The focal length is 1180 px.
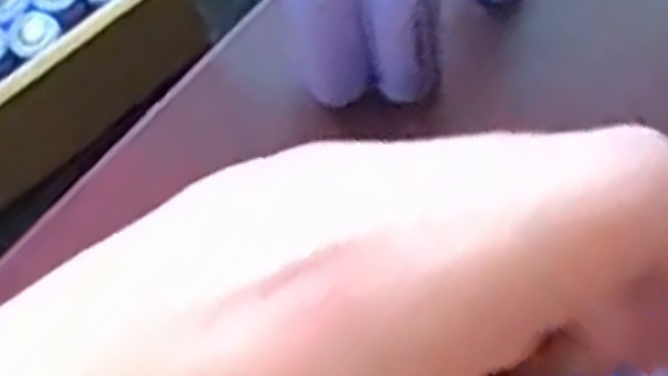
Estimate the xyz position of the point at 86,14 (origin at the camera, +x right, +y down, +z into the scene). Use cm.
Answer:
(-7.0, -5.0, 34.5)

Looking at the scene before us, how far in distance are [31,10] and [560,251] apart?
9.31 inches

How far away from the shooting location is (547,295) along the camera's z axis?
151 mm

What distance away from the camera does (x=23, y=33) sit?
34.4 cm

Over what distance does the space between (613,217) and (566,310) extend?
14 millimetres

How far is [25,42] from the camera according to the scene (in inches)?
13.49

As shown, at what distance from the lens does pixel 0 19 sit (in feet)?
1.138

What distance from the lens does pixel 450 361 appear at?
14.8 cm

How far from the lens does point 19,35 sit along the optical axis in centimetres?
34.4

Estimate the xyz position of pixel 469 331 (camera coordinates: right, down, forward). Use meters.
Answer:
(0.017, 0.018, 0.148)

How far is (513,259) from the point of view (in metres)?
0.147

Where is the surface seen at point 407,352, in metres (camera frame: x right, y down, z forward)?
(0.009, 0.020, 0.145)

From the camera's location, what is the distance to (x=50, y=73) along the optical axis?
339 mm

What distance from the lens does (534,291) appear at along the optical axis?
150 millimetres
